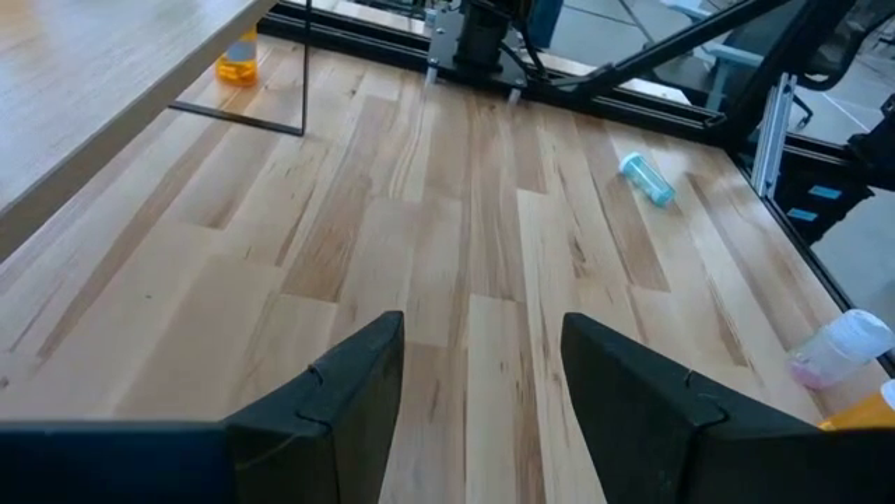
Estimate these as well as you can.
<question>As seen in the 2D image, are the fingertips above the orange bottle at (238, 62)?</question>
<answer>No.</answer>
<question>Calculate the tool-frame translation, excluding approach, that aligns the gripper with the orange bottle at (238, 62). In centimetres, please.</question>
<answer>Left by 21.9 centimeters, then up by 8.3 centimeters.</answer>
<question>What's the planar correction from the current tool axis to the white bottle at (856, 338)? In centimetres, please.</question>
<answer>Right by 26.9 centimeters, then down by 10.3 centimeters.</answer>
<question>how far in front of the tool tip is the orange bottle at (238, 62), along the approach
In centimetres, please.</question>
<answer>37.9 centimeters.</answer>
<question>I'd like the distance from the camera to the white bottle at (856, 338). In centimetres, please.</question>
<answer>30.9 centimeters.</answer>
